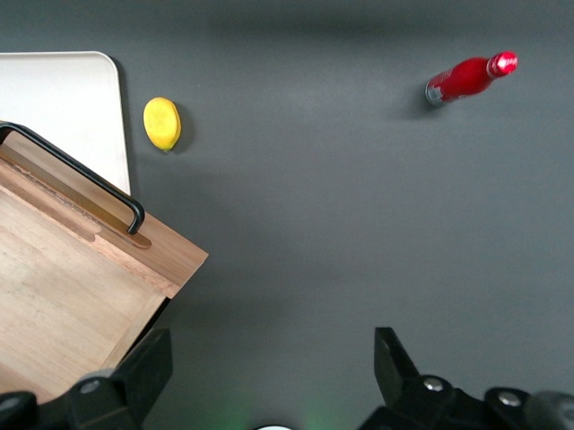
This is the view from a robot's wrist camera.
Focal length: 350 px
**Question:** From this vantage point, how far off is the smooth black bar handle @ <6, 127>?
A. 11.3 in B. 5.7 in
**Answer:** A. 11.3 in

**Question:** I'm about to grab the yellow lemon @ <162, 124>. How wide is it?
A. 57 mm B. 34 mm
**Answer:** A. 57 mm

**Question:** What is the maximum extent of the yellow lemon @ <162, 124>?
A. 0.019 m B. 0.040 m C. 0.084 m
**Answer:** C. 0.084 m

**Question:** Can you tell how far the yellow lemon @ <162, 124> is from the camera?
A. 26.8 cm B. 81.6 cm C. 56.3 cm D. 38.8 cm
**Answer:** C. 56.3 cm

